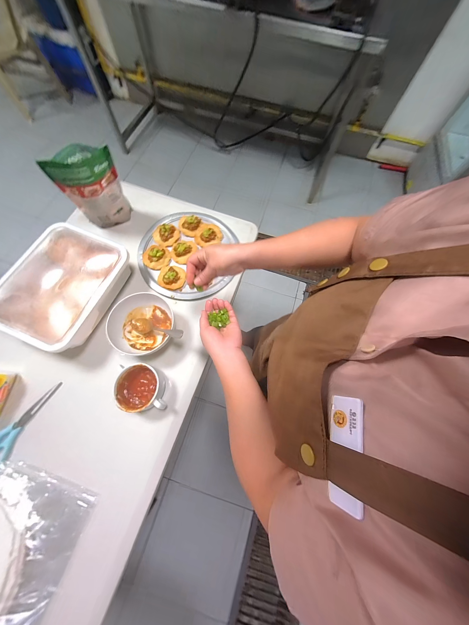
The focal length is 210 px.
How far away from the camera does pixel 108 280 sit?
0.541m

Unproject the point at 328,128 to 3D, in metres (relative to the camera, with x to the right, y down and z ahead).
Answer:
(0.866, -1.700, 1.905)

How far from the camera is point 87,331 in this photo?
20.87 inches

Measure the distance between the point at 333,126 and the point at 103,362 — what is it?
8.572 ft

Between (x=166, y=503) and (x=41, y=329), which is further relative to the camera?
(x=166, y=503)

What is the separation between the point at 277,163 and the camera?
80.98 inches

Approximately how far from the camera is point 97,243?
57.9cm

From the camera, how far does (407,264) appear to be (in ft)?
0.623

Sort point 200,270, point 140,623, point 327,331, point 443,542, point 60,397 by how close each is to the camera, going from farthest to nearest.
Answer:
point 140,623 > point 60,397 > point 200,270 > point 327,331 > point 443,542

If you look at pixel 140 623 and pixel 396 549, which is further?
pixel 140 623

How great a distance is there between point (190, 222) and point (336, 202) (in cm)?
178.3

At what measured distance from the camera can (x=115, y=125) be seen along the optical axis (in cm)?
191.9

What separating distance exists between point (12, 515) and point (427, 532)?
0.700 metres

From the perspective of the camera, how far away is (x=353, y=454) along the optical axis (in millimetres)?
148

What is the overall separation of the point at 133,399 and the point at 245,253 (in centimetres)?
42.9

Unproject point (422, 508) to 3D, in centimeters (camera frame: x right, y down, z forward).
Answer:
(10.7, 11.2, 11.7)

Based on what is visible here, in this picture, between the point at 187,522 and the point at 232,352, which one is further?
the point at 187,522

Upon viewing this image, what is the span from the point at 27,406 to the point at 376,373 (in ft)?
2.397

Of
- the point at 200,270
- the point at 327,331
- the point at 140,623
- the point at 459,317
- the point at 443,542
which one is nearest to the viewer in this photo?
the point at 443,542

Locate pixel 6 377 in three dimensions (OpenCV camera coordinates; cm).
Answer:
(-55.0, 15.8, 49.6)

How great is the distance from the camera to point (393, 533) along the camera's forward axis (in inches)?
4.75

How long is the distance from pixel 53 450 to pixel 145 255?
0.535m

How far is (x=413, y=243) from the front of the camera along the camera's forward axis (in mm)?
195
